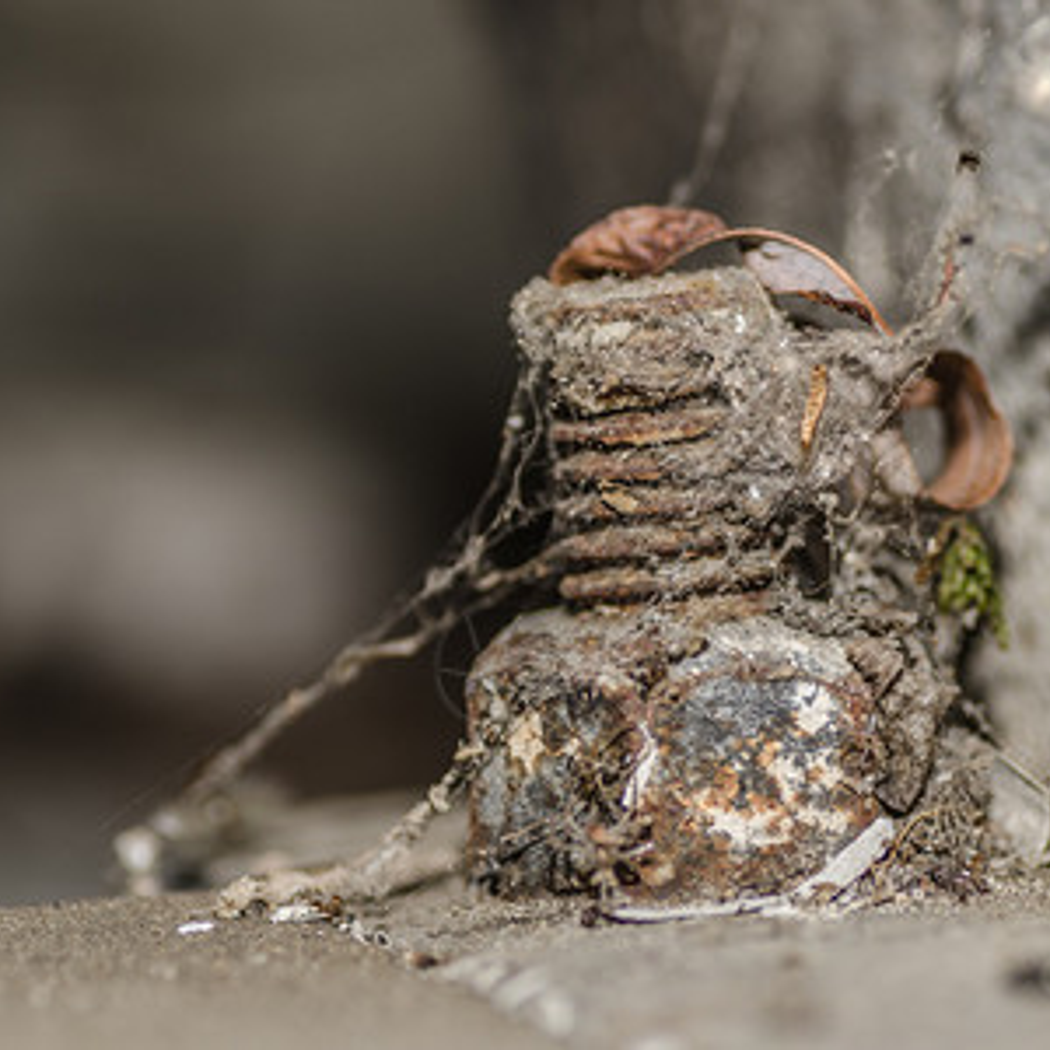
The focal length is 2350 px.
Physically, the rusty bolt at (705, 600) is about 0.04 m in length.
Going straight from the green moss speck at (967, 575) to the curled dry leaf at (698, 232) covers 0.03 m.
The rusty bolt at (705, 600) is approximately 0.03 m in width.
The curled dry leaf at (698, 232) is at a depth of 0.16 m.
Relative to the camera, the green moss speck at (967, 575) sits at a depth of 0.17 m.
